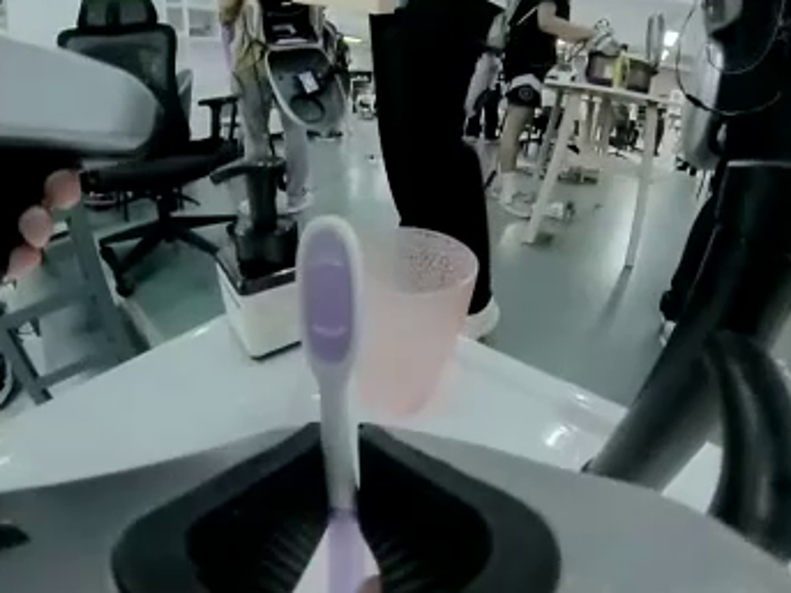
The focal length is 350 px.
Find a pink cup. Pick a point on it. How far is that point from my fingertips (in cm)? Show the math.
Where the fingertips would meet: at (324, 418), depth ~ 10.7 cm
Pink cup: at (418, 275), depth ~ 21.3 cm
Forward = object depth - fingertip depth = 21.3 - 10.7 = 10.6 cm
Right of the fingertips ~ 5.2 cm
Down from the fingertips ~ -4.0 cm
Straight-line distance = sqrt(forward**2 + right**2 + down**2) = sqrt(10.6**2 + 5.2**2 + (-4.0)**2) = 12.5 cm
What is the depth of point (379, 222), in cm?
182.3
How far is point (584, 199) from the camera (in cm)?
217.7
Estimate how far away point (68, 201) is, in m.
0.11
